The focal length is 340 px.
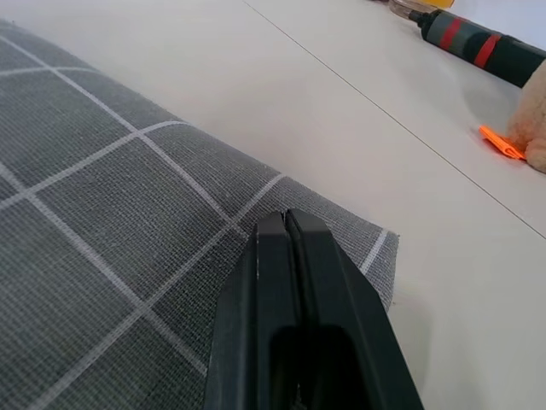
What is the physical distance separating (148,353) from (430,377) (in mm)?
85

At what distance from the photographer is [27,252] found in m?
0.079

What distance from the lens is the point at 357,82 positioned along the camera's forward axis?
26.9 cm

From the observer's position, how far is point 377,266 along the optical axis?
4.06 inches

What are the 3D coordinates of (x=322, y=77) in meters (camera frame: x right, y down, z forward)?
(0.043, -0.101, 0.267)

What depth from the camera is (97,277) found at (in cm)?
8.0

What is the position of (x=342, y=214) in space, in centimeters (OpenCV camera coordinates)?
(2.5, 0.4, 11.6)

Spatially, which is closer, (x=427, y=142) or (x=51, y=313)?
(x=51, y=313)

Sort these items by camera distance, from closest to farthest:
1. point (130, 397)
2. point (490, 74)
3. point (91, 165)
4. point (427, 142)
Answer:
point (130, 397)
point (91, 165)
point (427, 142)
point (490, 74)

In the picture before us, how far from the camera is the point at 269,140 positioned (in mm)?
184

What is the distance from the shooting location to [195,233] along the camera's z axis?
0.095 meters

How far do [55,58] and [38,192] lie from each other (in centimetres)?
7.3

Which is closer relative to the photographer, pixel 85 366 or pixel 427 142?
pixel 85 366

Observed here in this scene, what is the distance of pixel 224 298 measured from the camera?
67 millimetres

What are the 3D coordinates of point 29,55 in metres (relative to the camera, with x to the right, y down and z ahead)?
(-0.090, -0.056, 0.125)

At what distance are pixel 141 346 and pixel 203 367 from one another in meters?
0.014

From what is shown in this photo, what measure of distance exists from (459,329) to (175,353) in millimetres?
99

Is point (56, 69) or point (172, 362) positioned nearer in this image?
point (172, 362)

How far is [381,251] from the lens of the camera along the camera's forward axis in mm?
108

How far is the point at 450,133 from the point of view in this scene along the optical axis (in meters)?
0.237

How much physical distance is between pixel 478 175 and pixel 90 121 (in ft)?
0.681

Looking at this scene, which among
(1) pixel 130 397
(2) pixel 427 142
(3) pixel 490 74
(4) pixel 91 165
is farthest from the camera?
(3) pixel 490 74

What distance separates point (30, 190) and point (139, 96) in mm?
60
